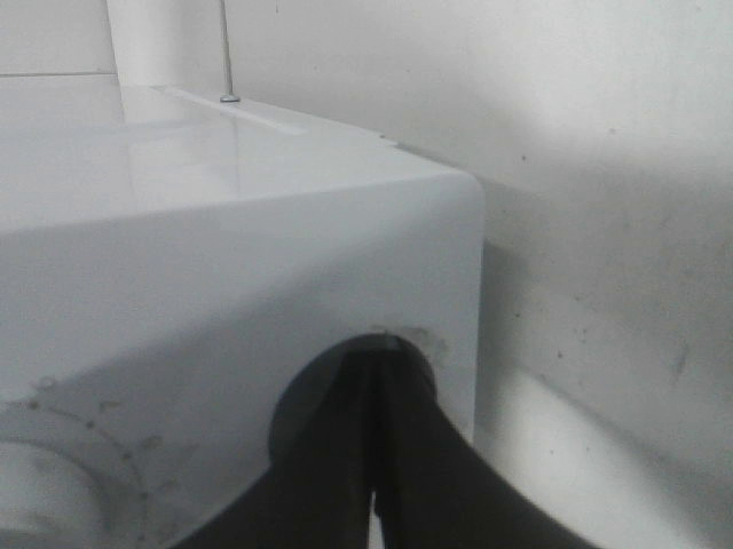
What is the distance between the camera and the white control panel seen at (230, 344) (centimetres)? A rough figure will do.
Looks like 9 centimeters.
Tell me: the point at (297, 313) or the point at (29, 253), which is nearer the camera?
The point at (29, 253), by the look of it.
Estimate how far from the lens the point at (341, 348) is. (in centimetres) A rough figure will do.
10 centimeters, roughly.
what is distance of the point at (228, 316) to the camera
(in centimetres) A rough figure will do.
That's 9 centimeters.
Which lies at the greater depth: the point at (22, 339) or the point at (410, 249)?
That would be the point at (410, 249).
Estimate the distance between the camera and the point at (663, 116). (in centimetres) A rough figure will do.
Close to 9 centimeters.
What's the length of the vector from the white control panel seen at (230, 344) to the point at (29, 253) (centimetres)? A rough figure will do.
I get 3 centimeters.
